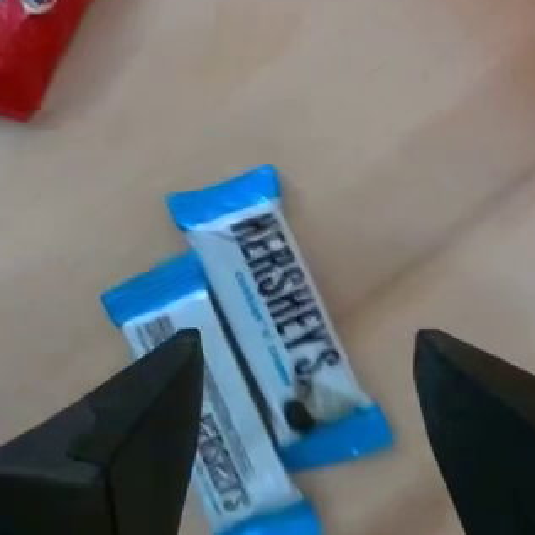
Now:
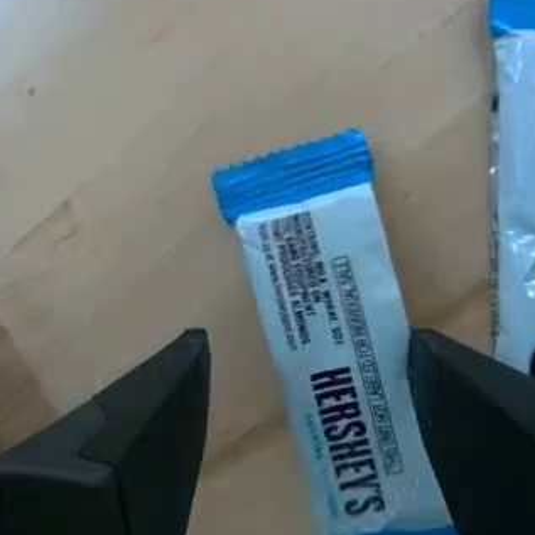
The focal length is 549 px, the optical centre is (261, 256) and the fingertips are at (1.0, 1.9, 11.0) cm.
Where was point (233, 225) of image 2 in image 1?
[120, 327]
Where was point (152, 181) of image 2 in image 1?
[38, 298]
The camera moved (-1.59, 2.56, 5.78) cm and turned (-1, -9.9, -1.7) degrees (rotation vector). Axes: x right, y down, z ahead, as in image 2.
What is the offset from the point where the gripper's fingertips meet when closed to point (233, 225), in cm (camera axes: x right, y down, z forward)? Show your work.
Match in image 1: (120, 327)
Lens distortion: small
Corrected for the turn = (120, 327) rotated by (1, 9.9, 1.7) degrees = (216, 313)
Parallax in y = 313 - 225 = 88 px
Pixels from centre = 313 - 256 = 57 px
Depth = (focal length * move down - pixels from centre * move ahead) / parallax = (549 * 2.56 - 57 * 5.78) / 88 = (1405.44 - 329.46) / 88 = 1075.98 / 88 = 12.2 cm
Right of the camera = (x - centre x) * depth / focal length = (233 - 261) * 12.2 / 549 = -0.6 cm
Down from the camera = (y - centre y) * depth / focal length = (225 - 256) * 12.2 / 549 = -0.7 cm
Offset = (right, down, depth) - fingertips = (-0.6, -0.7, 12.2) - (1.0, 1.9, 11.0) = (-1.6, -2.6, 1.2) cm
Is that point where the fingertips would close? no
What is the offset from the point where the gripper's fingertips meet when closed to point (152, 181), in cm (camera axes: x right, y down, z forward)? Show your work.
Match in image 1: (38, 298)
Lens distortion: small
Corrected for the turn = (38, 298) rotated by (1, 9.9, 1.7) degrees = (141, 281)
Parallax in y = 281 - 181 = 100 px
Pixels from centre = 281 - 256 = 25 px
Depth = (focal length * move down - pixels from centre * move ahead) / parallax = (549 * 2.56 - 25 * 5.78) / 100 = (1405.44 - 144.5) / 100 = 1260.94 / 100 = 12.6 cm
Right of the camera = (x - centre x) * depth / focal length = (152 - 261) * 12.6 / 549 = -2.5 cm
Down from the camera = (y - centre y) * depth / focal length = (181 - 256) * 12.6 / 549 = -1.7 cm
Offset = (right, down, depth) - fingertips = (-2.5, -1.7, 12.6) - (1.0, 1.9, 11.0) = (-3.5, -3.6, 1.6) cm
Is that point where the fingertips would close? no
